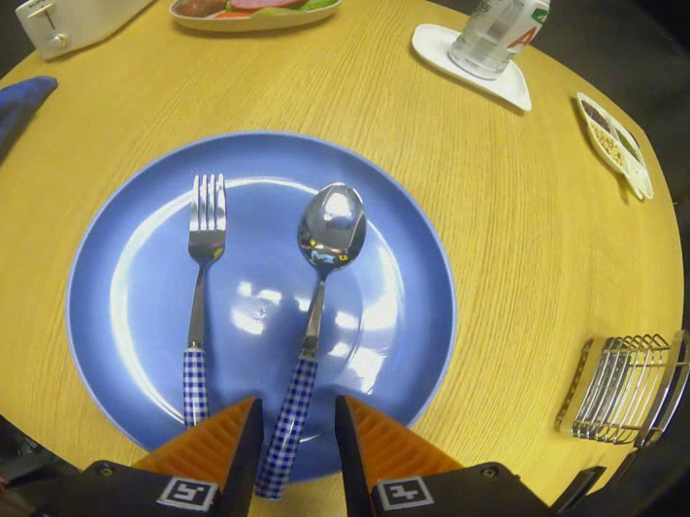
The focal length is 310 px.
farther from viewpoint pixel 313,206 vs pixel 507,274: pixel 507,274
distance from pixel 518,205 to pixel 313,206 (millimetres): 165
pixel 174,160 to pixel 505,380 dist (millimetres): 260
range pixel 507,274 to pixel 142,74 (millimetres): 356
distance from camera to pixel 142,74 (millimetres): 187
